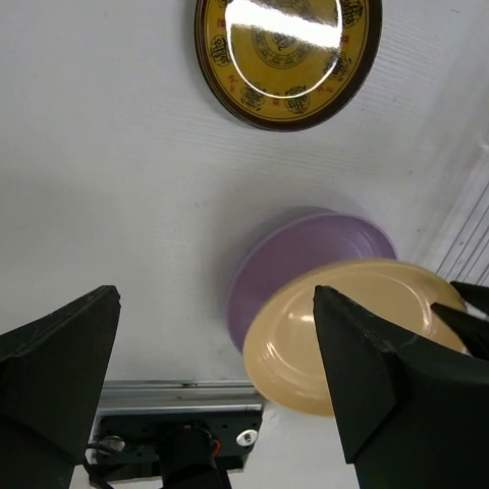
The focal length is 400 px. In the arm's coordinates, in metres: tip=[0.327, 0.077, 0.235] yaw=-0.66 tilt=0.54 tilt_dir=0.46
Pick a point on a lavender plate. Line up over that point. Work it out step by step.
Lavender plate: at (296, 265)
Going straight down, the gripper lands at: (157, 171)
Error right in the picture ≈ 0.136 m
Error up in the picture ≈ -0.106 m
Picture right, in the arm's axes = (cos(yaw), sin(yaw)) = (cos(-0.66), sin(-0.66)) = (0.790, -0.613)
Picture up, in the arm's axes = (-sin(yaw), cos(yaw)) = (0.613, 0.790)
Move = error right * picture right + error up * picture up = 0.136 * (0.790, -0.613) + (-0.106) * (0.613, 0.790) = (0.042, -0.167) m
New position = tip + move = (0.327, 0.077) + (0.042, -0.167) = (0.369, -0.090) m
Length of the move = sqrt(0.042^2 + (-0.167)^2) = 0.172 m
Lined up before the move (within 0.02 m)? 0.172 >= 0.02, so no
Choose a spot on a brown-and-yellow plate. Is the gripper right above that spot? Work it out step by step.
Brown-and-yellow plate: at (287, 56)
Going straight down, the gripper lands at: (157, 171)
Error right in the picture ≈ 0.110 m
Error up in the picture ≈ 0.090 m
Picture right, in the arm's axes = (cos(yaw), sin(yaw)) = (cos(-0.66), sin(-0.66)) = (0.790, -0.613)
Picture up, in the arm's axes = (-sin(yaw), cos(yaw)) = (0.613, 0.790)
Move = error right * picture right + error up * picture up = 0.110 * (0.790, -0.613) + 0.090 * (0.613, 0.790) = (0.142, 0.004) m
New position = tip + move = (0.327, 0.077) + (0.142, 0.004) = (0.469, 0.081) m
Length of the move = sqrt(0.142^2 + 0.004^2) = 0.142 m
Lined up (within 0.02 m)? 0.142 >= 0.02, so no
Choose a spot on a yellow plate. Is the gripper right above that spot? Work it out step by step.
Yellow plate: at (291, 346)
Going straight down, the gripper lands at: (157, 171)
Error right in the picture ≈ 0.108 m
Error up in the picture ≈ -0.163 m
Picture right, in the arm's axes = (cos(yaw), sin(yaw)) = (cos(-0.66), sin(-0.66)) = (0.790, -0.613)
Picture up, in the arm's axes = (-sin(yaw), cos(yaw)) = (0.613, 0.790)
Move = error right * picture right + error up * picture up = 0.108 * (0.790, -0.613) + (-0.163) * (0.613, 0.790) = (-0.015, -0.195) m
New position = tip + move = (0.327, 0.077) + (-0.015, -0.195) = (0.312, -0.118) m
Length of the move = sqrt((-0.015)^2 + (-0.195)^2) = 0.196 m
Lined up (within 0.02 m)? 0.196 >= 0.02, so no
